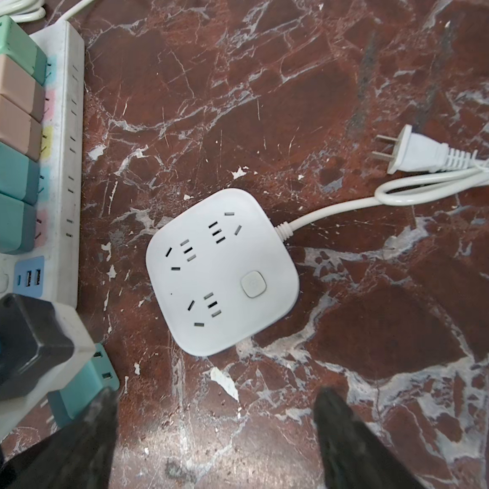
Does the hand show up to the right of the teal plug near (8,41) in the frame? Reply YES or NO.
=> YES
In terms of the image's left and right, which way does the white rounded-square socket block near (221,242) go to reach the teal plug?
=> Left
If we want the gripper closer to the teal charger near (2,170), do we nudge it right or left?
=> Left
